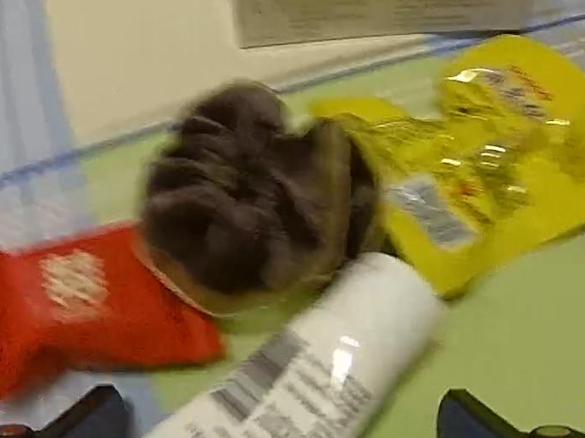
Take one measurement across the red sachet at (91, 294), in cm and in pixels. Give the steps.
Actual size ≈ 3.7 cm
Edges: (86, 233), (98, 369)
Apparent size = √((98 - 86)² + (369 - 233)²) = 137 px
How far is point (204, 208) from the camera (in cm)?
15.9
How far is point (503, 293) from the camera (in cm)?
18.5
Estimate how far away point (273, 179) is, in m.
0.16
